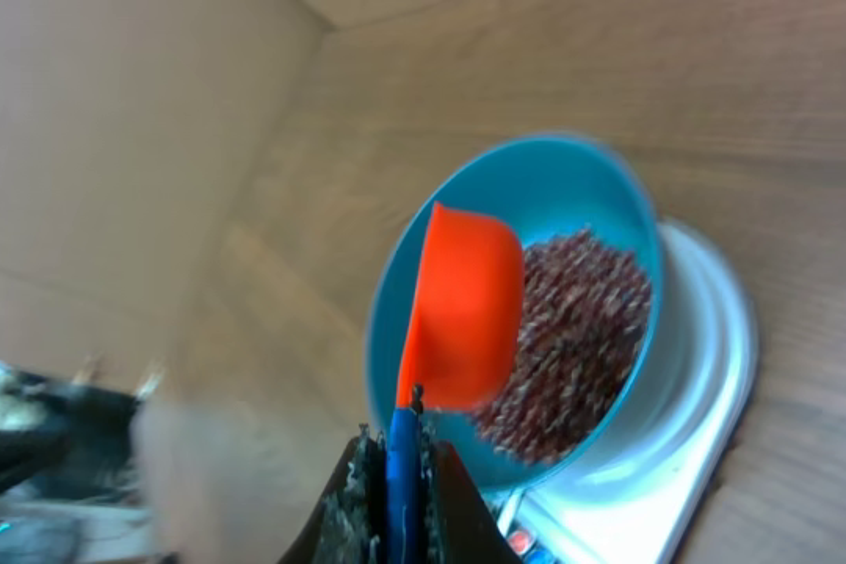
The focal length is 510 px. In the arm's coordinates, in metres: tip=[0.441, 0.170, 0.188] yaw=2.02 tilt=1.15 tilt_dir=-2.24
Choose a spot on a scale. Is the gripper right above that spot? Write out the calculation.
Scale: pixel (607, 511)
Going straight down, the gripper lands at: (733, 532)
Error right in the picture ≈ -0.046 m
Error up in the picture ≈ 0.010 m
Picture right, in the arm's axes = (cos(yaw), sin(yaw)) = (cos(2.02), sin(2.02)) = (-0.434, 0.901)
Picture up, in the arm's axes = (-sin(yaw), cos(yaw)) = (-0.901, -0.434)
Move = error right × picture right + error up × picture up = -0.046 × (-0.434, 0.901) + 0.010 × (-0.901, -0.434) = (0.011, -0.046) m
Goal = tip + move = (0.441, 0.170) + (0.011, -0.046) = (0.452, 0.124) m
Length of the move = √(0.011² + (-0.046)²) = 0.047 m
Lined up (within 0.02 m)? 0.047 ≥ 0.02, so no
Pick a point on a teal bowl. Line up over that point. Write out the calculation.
Teal bowl: pixel (552, 182)
Going straight down, the gripper lands at: (733, 532)
Error right in the picture ≈ -0.020 m
Error up in the picture ≈ 0.157 m
Picture right, in the arm's axes = (cos(yaw), sin(yaw)) = (cos(2.02), sin(2.02)) = (-0.434, 0.901)
Picture up, in the arm's axes = (-sin(yaw), cos(yaw)) = (-0.901, -0.434)
Move = error right × picture right + error up × picture up = -0.020 × (-0.434, 0.901) + 0.157 × (-0.901, -0.434) = (-0.133, -0.086) m
Goal = tip + move = (0.441, 0.170) + (-0.133, -0.086) = (0.308, 0.084) m
Length of the move = √((-0.133)² + (-0.086)²) = 0.158 m
Lined up before the move (within 0.02 m)? 0.158 ≥ 0.02, so no
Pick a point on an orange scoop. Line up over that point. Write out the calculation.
Orange scoop: pixel (458, 357)
Going straight down, the gripper lands at: (733, 532)
Error right in the picture ≈ -0.013 m
Error up in the picture ≈ 0.034 m
Picture right, in the arm's axes = (cos(yaw), sin(yaw)) = (cos(2.02), sin(2.02)) = (-0.434, 0.901)
Picture up, in the arm's axes = (-sin(yaw), cos(yaw)) = (-0.901, -0.434)
Move = error right × picture right + error up × picture up = -0.013 × (-0.434, 0.901) + 0.034 × (-0.901, -0.434) = (-0.025, -0.026) m
Goal = tip + move = (0.441, 0.170) + (-0.025, -0.026) = (0.416, 0.144) m
Length of the move = √((-0.025)² + (-0.026)²) = 0.036 m
Lined up before the move (within 0.02 m)? 0.036 ≥ 0.02, so no
